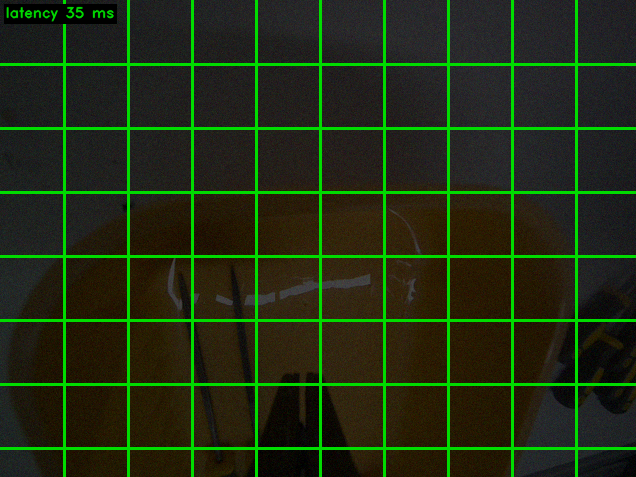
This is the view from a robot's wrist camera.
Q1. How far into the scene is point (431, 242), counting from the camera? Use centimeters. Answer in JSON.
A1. {"value_cm": 14.4}

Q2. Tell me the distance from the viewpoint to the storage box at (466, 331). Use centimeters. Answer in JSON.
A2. {"value_cm": 13.4}

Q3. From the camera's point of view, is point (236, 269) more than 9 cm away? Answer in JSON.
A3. {"value": true}

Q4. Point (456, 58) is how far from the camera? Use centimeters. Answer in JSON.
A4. {"value_cm": 12.6}

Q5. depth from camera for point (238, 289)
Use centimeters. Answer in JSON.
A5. {"value_cm": 13.3}

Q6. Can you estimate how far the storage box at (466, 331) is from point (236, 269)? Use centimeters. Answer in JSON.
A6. {"value_cm": 11.6}

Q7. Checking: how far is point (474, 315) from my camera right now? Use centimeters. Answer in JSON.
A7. {"value_cm": 12.8}

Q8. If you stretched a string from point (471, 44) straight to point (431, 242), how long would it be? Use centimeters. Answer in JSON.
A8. {"value_cm": 8.8}

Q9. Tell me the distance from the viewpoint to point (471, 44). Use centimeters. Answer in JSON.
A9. {"value_cm": 12.6}

